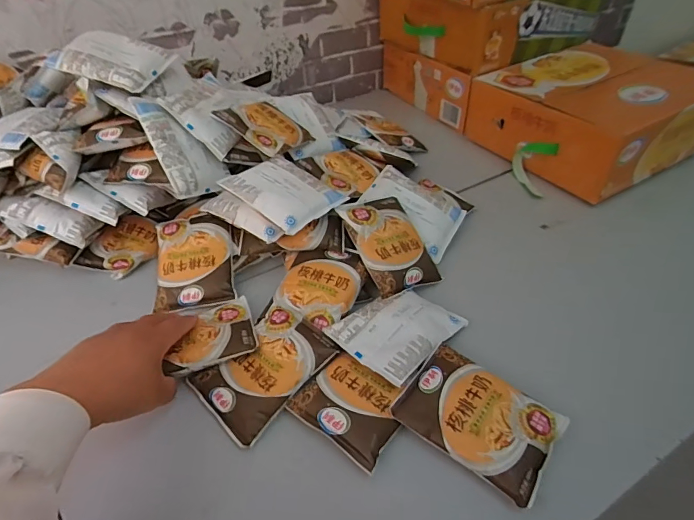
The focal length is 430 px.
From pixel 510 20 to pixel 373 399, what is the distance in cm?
64.8

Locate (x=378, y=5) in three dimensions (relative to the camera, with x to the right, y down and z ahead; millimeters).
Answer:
(63, -510, 856)

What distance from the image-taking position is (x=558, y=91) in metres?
0.674

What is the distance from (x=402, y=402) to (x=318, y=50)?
28.34 inches

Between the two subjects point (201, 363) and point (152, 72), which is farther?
point (152, 72)

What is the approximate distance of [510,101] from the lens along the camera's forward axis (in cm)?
68.0

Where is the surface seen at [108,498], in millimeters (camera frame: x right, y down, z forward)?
(-202, 202, 362)

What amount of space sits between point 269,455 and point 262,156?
36.8 cm

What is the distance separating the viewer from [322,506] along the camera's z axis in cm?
36.9

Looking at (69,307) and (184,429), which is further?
(69,307)

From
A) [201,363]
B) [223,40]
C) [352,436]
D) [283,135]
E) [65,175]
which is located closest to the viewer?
[352,436]

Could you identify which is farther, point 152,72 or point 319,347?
point 152,72

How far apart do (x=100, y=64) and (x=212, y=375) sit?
39.6 cm

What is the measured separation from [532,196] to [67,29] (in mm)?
733

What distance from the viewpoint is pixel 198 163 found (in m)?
0.534

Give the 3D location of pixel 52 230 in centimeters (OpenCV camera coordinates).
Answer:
(-35.4, -3.6, 51.5)

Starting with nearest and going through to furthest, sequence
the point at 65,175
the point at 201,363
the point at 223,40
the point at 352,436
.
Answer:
1. the point at 352,436
2. the point at 201,363
3. the point at 65,175
4. the point at 223,40

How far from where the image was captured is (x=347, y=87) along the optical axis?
0.937m

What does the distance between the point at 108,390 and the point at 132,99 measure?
1.125 feet

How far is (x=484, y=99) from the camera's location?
725mm

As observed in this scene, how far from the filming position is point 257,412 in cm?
39.9

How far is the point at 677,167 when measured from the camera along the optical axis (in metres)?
0.701

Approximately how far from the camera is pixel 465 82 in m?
0.754
